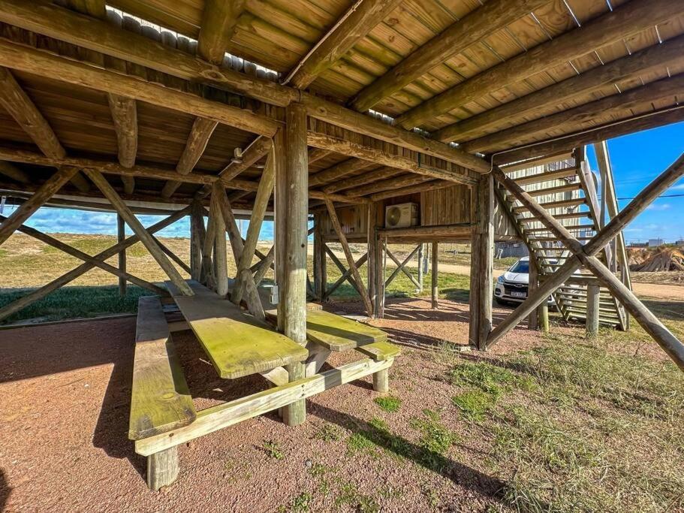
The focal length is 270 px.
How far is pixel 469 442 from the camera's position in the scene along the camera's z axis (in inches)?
102

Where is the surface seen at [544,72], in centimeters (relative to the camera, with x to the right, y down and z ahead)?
(202, -183, 269)

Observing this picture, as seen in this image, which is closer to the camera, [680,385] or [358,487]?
[358,487]

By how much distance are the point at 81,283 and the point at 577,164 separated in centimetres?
1742

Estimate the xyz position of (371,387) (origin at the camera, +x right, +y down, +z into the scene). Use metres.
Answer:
(0.39, 1.76, 3.64)

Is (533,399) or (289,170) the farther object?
(533,399)

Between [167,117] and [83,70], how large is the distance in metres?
1.37

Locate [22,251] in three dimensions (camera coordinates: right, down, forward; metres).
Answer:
(-19.43, -0.32, 16.42)

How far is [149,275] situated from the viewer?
46.9 feet

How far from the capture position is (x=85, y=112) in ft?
10.7

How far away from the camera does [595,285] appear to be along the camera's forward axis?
19.2 ft

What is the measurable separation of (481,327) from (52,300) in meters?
12.1

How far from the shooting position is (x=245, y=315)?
3.72 m

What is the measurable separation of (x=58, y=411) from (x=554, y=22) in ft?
19.6

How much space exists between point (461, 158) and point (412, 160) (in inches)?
35.8

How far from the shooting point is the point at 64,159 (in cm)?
444

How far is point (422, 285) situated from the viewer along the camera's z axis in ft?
43.9

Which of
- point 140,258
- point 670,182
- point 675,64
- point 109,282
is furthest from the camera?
point 140,258

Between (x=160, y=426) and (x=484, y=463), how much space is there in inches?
103

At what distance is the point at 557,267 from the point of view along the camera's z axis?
6742 millimetres

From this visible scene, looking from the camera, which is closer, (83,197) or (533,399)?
(533,399)

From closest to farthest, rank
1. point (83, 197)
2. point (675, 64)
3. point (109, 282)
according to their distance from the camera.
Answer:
point (675, 64), point (83, 197), point (109, 282)

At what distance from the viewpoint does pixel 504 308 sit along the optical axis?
30.1 feet
